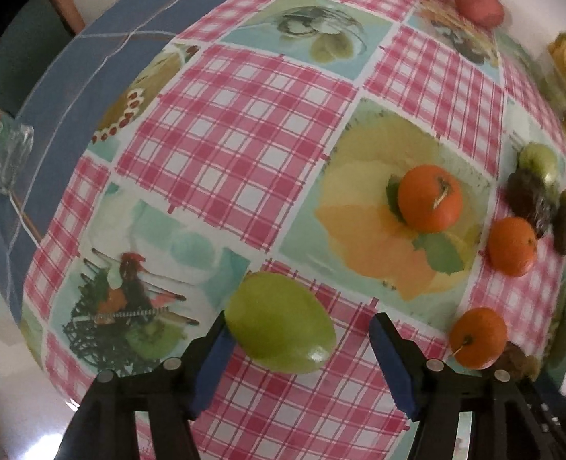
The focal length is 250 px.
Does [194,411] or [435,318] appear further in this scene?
[435,318]

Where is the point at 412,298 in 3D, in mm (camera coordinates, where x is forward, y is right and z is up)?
(112, 67, -35)

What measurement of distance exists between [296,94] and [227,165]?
0.199ft

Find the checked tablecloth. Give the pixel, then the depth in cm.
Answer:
(234, 148), 12.9 cm

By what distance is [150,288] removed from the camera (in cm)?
11.7

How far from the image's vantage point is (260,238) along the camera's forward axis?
0.120 m

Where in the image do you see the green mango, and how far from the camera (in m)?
[280,323], 0.083 m

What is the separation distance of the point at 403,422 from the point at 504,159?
194 millimetres

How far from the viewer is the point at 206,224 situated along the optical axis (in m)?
0.122

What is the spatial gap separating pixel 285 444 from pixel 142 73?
0.273 metres

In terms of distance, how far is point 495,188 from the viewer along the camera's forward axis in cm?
12.0

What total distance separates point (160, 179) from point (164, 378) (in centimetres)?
10.6

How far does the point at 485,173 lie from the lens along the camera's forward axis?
12.2 centimetres

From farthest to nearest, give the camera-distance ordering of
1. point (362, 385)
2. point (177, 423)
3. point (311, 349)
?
point (362, 385) > point (311, 349) > point (177, 423)

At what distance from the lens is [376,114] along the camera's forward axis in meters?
0.130

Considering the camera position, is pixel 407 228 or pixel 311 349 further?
pixel 407 228

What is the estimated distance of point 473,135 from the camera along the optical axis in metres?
0.127

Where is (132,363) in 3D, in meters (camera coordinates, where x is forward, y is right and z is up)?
(0.108, -0.090, -0.074)

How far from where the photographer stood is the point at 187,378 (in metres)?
0.064
